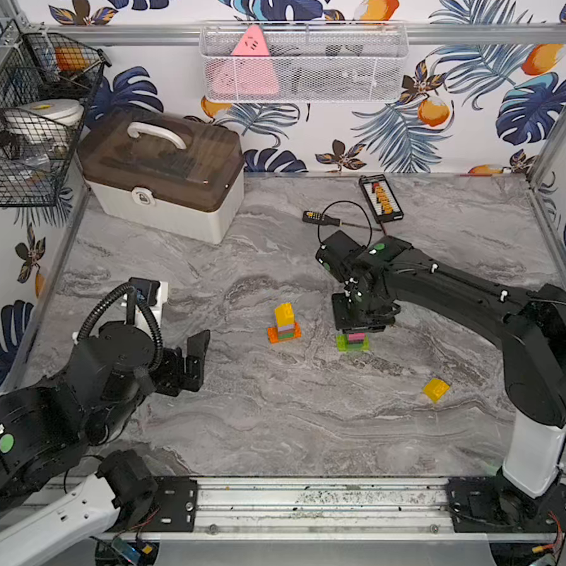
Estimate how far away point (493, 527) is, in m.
0.739
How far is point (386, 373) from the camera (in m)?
0.904
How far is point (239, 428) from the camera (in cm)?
84.4
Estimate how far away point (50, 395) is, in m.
0.483
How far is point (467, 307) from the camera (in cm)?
54.5
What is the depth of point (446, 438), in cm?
83.2
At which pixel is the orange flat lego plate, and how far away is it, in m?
(273, 336), 0.941 m
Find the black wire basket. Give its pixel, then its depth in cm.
(14, 127), 81.5 cm
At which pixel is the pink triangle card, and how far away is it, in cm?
(248, 72), 88.4 cm
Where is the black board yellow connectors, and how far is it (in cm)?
(380, 195), 117.0 cm
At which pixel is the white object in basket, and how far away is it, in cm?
(48, 119), 81.1 cm
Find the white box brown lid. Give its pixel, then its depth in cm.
(171, 171), 99.5 cm
